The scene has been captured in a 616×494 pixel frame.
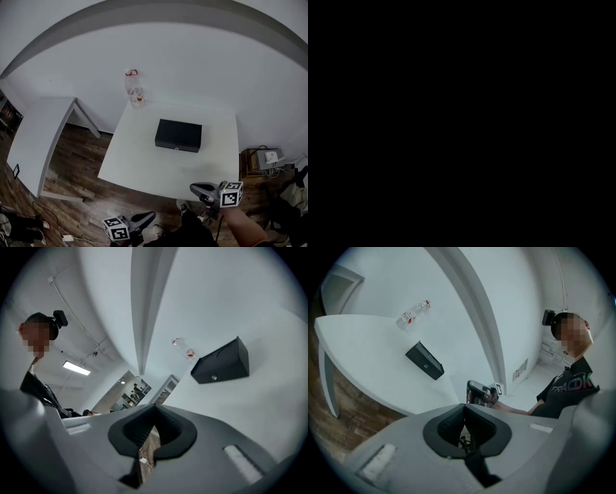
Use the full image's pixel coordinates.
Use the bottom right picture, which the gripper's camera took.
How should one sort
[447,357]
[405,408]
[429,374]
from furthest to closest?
[447,357] → [429,374] → [405,408]

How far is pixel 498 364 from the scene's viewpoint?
1.09 meters

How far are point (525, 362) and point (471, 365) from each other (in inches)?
56.14

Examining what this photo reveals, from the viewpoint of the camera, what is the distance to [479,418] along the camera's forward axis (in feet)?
0.24

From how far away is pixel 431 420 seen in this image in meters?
0.06

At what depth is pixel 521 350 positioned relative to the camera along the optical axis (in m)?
1.01

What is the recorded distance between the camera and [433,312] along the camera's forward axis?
489 millimetres

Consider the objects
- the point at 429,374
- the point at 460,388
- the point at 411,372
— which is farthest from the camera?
the point at 460,388

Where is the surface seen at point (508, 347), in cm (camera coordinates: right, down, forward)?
(60.5, -28.3, 83.5)

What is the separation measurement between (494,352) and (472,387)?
0.89 meters

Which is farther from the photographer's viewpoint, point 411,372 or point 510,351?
point 510,351

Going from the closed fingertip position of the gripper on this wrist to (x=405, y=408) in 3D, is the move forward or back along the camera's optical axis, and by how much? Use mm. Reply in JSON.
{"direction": "forward", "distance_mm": 53}

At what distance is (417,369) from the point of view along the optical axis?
350mm

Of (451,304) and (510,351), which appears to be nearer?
(451,304)

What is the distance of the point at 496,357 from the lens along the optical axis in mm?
1018

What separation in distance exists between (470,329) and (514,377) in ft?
4.54

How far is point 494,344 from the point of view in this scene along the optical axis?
0.85 metres

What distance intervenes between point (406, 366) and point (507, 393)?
2065mm

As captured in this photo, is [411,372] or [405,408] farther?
[411,372]

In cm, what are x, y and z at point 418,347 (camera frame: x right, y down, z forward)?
(-23.8, -12.1, 35.3)

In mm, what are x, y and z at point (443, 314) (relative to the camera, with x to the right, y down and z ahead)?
(-164, -473, 528)

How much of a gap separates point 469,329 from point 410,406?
762mm

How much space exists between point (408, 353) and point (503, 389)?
1.88 metres

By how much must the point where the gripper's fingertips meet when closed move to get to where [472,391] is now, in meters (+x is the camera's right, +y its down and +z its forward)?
(0.028, 0.027, 0.150)

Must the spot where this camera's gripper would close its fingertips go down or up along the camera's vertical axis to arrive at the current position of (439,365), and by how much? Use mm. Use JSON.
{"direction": "up", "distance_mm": 80}

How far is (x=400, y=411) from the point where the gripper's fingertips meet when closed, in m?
0.20

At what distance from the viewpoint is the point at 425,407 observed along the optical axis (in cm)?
23.8
